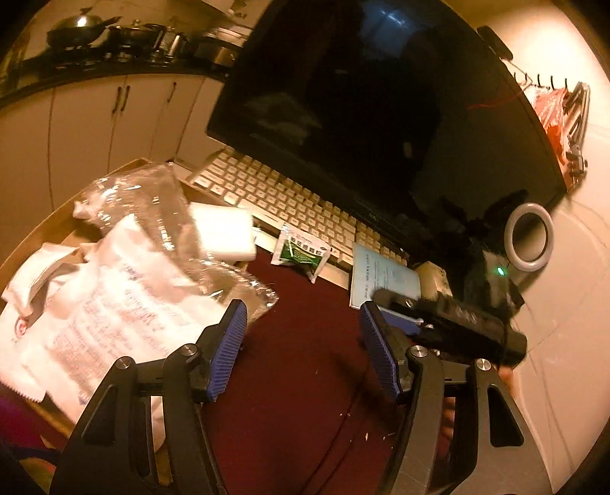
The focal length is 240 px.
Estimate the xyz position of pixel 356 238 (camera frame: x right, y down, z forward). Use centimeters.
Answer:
(10.3, -2.1, 43.3)

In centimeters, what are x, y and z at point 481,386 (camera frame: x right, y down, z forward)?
(5.9, 4.5, 5.0)

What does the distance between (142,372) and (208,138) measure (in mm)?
1793

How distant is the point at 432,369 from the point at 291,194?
1.199ft

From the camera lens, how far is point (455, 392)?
0.200ft

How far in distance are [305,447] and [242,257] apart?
20.4 cm

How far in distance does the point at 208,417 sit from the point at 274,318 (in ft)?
0.447

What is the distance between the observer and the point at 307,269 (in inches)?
13.08

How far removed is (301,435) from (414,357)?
0.574ft

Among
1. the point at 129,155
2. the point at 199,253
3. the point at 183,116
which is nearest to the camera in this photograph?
the point at 199,253

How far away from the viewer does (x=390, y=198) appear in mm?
424

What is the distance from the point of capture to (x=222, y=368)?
3.01 inches

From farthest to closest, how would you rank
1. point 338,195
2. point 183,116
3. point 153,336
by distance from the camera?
point 183,116 > point 338,195 > point 153,336

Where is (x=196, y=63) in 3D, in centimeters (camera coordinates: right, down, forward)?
(-73.8, -130.0, 112.8)

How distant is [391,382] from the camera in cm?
6.7

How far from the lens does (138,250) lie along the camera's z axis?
13.4 cm

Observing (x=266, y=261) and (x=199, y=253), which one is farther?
(x=266, y=261)

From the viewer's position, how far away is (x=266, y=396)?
0.617 ft

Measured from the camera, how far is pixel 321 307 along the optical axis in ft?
1.019

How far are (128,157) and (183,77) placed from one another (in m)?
0.584

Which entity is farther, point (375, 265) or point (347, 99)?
point (375, 265)

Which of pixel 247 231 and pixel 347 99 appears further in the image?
pixel 347 99

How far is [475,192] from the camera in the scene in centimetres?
37.5
